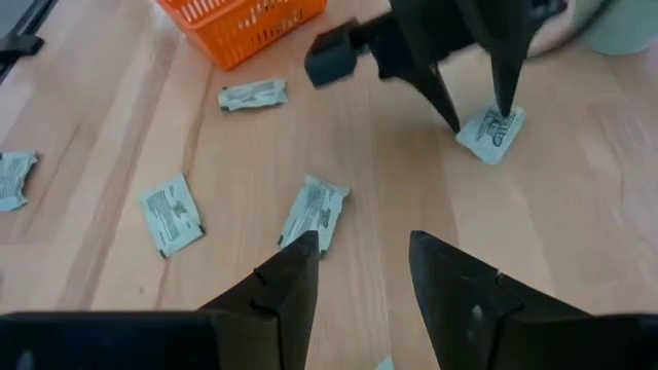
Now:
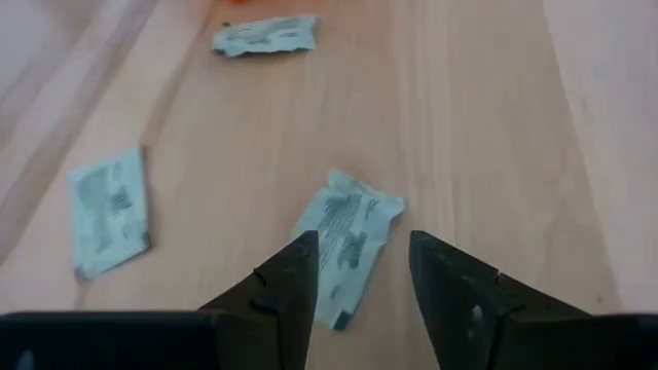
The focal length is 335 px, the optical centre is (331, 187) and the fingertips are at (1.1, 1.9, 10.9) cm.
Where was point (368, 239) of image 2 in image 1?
[332, 212]
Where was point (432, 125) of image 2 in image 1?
[361, 145]
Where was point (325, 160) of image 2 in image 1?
[302, 171]
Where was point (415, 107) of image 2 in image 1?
[352, 135]
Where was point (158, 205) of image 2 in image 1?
[204, 208]
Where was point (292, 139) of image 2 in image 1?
[280, 160]
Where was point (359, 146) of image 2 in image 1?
[321, 161]
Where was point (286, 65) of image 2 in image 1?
[269, 114]
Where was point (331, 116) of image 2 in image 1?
[302, 145]
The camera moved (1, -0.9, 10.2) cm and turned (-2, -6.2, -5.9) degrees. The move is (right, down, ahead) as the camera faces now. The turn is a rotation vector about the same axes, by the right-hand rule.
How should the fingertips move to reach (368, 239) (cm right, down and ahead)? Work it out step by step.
Same point in image 1: (332, 212)
Lens distortion: small
Without the rotation = (332, 212) rotated by (2, 6.2, 5.9) degrees = (366, 202)
Shift in y = 202 − 239 = -37 px
Pixels from centre = 202 − 187 = 15 px
Depth = (focal length × move down − pixels from centre × move ahead) / shift = (335 × (-0.9) − 15 × 10.2) / (-37) = (-301.5 − 153) / (-37) = -454.5 / (-37) = 12.3 cm
Right of the camera = (x − centre x) × depth / focal length = (368 − 331) × 12.3 / 335 = 1.4 cm
Down from the camera = (y − centre y) × depth / focal length = (239 − 187) × 12.3 / 335 = 1.9 cm
Offset = (right, down, depth) − fingertips = (1.4, 1.9, 12.3) − (1.1, 1.9, 10.9) = (0.3, 0.0, 1.4) cm
Between the fingers? maybe
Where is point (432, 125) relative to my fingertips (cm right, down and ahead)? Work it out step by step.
Same point in image 1: (361, 145)
Lens distortion: small
Without the rotation = (361, 145) rotated by (2, 6.2, 5.9) degrees = (403, 138)
Shift in x = 403 − 432 = -29 px
Pixels from centre = 403 − 331 = 72 px
Depth = (focal length × move right − pixels from centre × move ahead) / shift = (335 × 1 − 72 × 10.2) / (-29) = (335 − 734.4) / (-29) = -399.4 / (-29) = 13.8 cm
Right of the camera = (x − centre x) × depth / focal length = (432 − 331) × 13.8 / 335 = 4.2 cm
Down from the camera = (y − centre y) × depth / focal length = (125 − 187) × 13.8 / 335 = -2.6 cm
Offset = (right, down, depth) − fingertips = (4.2, -2.6, 13.8) − (1.1, 1.9, 10.9) = (3.1, -4.5, 2.9) cm
Between the fingers? no
